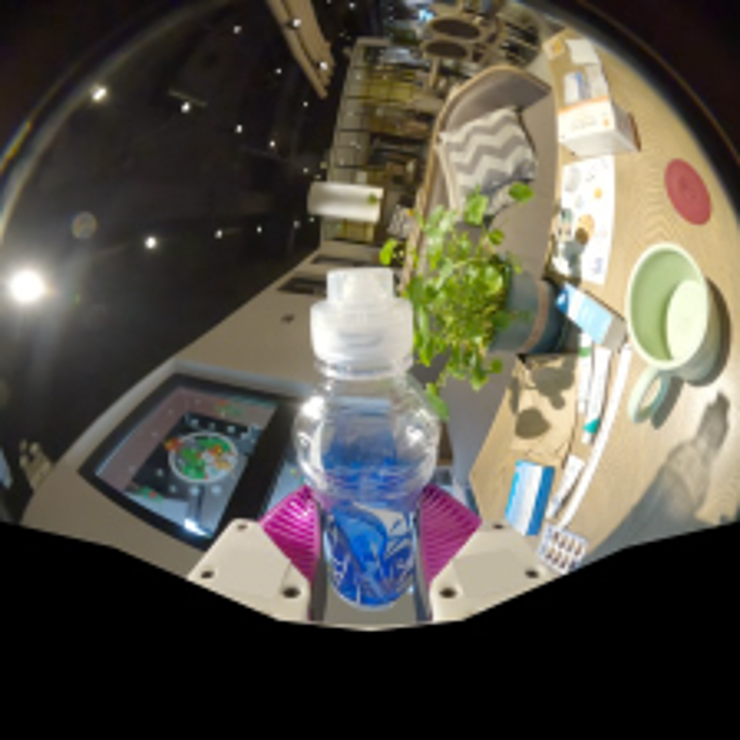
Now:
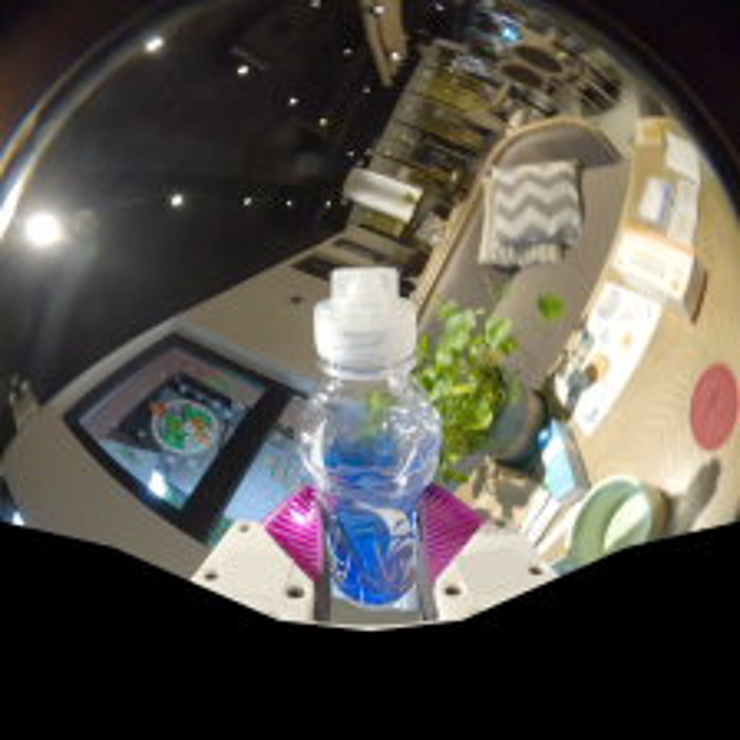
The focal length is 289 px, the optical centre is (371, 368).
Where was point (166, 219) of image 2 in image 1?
[145, 263]
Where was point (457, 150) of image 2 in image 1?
[406, 143]
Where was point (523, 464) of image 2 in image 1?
[553, 344]
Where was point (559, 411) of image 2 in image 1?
[567, 280]
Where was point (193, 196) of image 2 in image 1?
[166, 238]
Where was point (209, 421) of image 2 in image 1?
[227, 446]
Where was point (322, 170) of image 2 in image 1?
[282, 192]
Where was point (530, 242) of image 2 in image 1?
[493, 187]
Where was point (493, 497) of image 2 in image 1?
[535, 391]
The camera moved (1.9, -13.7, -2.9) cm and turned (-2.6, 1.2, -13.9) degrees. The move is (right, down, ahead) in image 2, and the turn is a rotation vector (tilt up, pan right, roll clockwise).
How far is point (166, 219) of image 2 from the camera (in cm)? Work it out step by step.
Same point in image 1: (145, 263)
Lens distortion: too large to triangulate
Estimated depth ~ 162.8 cm
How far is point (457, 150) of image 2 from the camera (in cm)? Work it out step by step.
Same point in image 1: (406, 143)
Lens distortion: too large to triangulate
Estimated depth ~ 435.6 cm
